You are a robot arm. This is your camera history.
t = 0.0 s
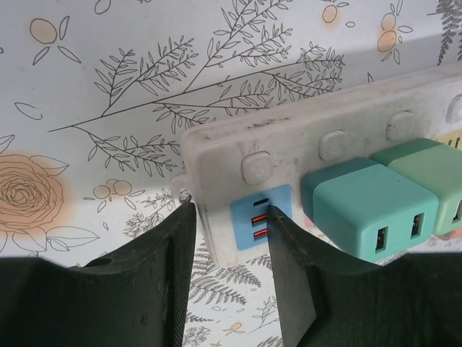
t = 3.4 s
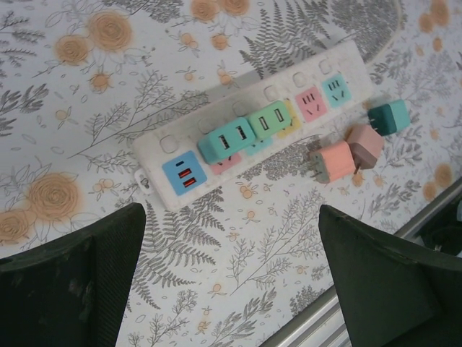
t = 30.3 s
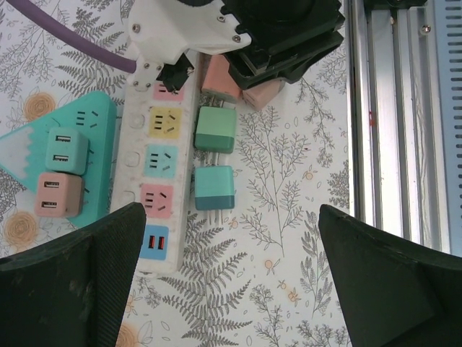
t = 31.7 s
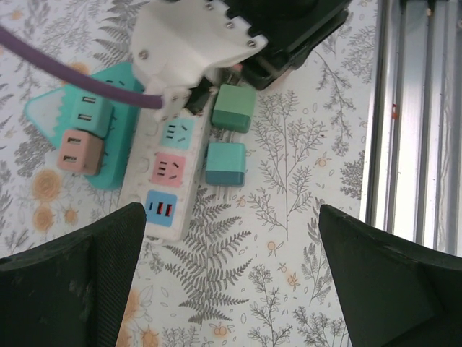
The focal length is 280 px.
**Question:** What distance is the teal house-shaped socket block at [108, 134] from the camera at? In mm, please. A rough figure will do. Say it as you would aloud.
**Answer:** Three hundred nineteen millimetres.

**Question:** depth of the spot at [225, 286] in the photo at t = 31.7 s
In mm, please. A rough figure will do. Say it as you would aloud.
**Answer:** Three hundred twelve millimetres.

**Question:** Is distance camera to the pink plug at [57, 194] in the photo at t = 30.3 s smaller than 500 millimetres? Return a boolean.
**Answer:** True

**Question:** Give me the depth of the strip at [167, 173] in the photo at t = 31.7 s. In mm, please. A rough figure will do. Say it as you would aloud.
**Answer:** Three hundred six millimetres.

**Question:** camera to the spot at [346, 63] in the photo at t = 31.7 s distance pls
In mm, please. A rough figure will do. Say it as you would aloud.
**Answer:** Three hundred twenty-five millimetres.

